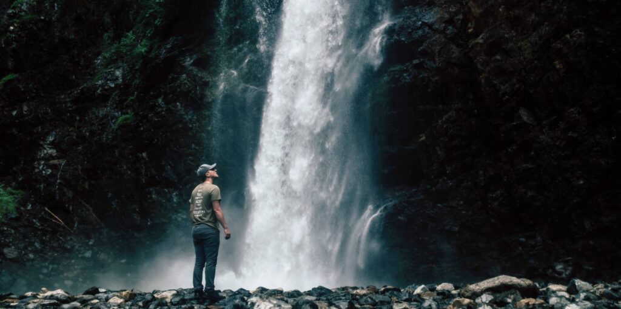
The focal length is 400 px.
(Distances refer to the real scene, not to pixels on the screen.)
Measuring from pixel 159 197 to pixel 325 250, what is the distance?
247 inches

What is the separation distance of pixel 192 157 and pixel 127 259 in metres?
4.16

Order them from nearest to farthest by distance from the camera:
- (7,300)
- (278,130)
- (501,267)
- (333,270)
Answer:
(7,300) → (501,267) → (333,270) → (278,130)

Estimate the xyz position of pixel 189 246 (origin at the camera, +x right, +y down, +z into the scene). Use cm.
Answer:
(-423, 324, 1397)

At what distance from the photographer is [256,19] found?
1538cm

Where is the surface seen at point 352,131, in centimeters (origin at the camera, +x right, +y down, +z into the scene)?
(132, -74, 1266)

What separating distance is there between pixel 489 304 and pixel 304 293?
281cm

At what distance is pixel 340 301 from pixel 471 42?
8.02m

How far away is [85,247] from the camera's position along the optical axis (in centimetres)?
1340

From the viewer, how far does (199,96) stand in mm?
14414

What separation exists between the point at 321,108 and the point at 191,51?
18.7ft

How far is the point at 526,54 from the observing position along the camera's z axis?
922 centimetres

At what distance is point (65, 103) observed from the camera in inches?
566

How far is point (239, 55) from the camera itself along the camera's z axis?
15.1 metres

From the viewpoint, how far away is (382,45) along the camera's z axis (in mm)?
12359

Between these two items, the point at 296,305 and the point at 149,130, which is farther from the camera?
the point at 149,130

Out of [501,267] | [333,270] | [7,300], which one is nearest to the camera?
[7,300]

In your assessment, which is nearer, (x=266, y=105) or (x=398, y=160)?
(x=398, y=160)

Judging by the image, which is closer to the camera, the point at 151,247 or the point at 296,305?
the point at 296,305

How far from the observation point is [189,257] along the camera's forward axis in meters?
13.9

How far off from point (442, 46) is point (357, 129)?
136 inches

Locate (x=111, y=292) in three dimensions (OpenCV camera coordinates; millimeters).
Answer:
(-3423, 2378, 6883)

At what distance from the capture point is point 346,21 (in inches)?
528
